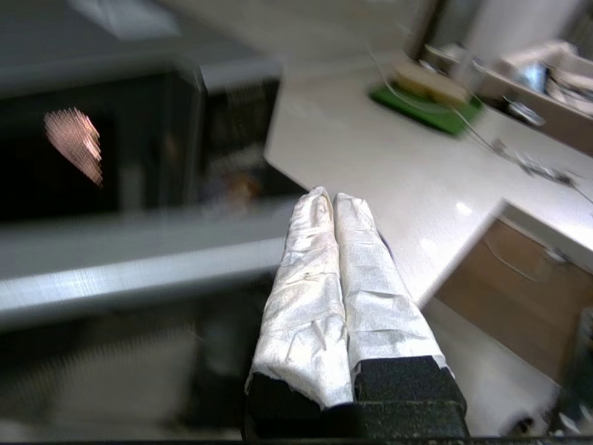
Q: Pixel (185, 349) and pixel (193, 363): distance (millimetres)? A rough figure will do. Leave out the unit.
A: 16
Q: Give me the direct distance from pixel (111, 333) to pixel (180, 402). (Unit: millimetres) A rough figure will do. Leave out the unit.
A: 94
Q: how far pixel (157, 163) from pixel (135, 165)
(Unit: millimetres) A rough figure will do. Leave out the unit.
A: 18
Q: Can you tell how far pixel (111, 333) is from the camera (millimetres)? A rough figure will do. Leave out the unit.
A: 377
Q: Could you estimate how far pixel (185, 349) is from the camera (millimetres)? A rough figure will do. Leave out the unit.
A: 391
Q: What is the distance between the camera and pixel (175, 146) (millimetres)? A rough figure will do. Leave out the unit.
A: 314
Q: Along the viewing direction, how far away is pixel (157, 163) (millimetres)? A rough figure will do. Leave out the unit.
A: 326
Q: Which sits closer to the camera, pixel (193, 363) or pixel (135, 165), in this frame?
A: pixel (135, 165)
